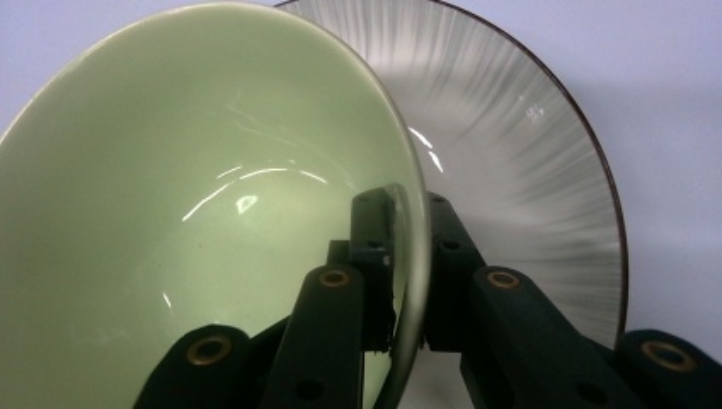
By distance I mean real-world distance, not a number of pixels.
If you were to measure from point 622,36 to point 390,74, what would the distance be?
0.084 meters

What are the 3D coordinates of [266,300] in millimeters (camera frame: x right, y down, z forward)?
(-37, 38, 145)

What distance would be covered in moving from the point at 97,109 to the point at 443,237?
0.118 meters

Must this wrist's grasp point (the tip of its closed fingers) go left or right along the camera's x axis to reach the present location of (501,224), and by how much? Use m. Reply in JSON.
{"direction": "right", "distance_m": 0.036}

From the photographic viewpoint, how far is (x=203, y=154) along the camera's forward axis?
15.8cm

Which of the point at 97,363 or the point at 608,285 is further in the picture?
the point at 97,363

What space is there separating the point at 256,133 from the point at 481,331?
4.61 inches

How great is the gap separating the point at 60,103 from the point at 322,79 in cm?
8.2

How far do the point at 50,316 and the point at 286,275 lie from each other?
8.0 centimetres

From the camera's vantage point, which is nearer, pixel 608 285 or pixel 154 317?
pixel 608 285

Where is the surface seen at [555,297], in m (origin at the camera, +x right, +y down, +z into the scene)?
(0.054, 0.026, 0.101)

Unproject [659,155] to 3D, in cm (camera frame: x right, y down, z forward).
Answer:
(9.7, -1.6, 12.0)

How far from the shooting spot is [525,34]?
144 millimetres

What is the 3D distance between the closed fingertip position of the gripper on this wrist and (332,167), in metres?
0.041

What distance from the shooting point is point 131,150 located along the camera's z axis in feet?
0.465

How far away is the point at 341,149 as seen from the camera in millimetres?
126

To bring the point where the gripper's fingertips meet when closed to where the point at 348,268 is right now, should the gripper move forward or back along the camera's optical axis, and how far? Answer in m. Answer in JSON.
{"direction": "back", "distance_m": 0.037}

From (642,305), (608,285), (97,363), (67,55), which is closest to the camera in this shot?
(608,285)

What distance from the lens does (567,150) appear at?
0.339 ft

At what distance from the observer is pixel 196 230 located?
16.3cm

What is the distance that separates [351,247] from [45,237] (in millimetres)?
117

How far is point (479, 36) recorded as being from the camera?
0.381 ft

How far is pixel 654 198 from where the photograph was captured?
117 millimetres

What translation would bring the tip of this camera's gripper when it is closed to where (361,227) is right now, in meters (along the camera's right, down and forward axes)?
(-0.008, -0.001, -0.027)

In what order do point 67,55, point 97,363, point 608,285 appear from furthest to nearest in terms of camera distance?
point 67,55
point 97,363
point 608,285

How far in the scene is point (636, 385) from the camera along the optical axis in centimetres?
5.3

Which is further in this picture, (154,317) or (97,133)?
(154,317)
